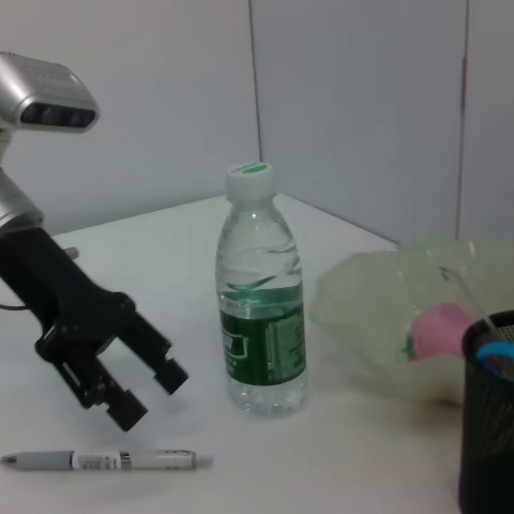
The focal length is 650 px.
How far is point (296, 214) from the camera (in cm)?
84.8
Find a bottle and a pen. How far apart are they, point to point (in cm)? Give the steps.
Bottle: at (260, 301), depth ~ 42.8 cm
Pen: at (106, 459), depth ~ 43.6 cm
Difference in the image plane ~ 14.8 cm
Depth difference = 43.6 - 42.8 = 0.8 cm
Straight-line distance = sqrt(difference in the image plane**2 + depth difference**2) = sqrt(14.8**2 + 0.8**2) = 14.8 cm
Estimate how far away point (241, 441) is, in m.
0.446
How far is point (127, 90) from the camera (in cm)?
87.9
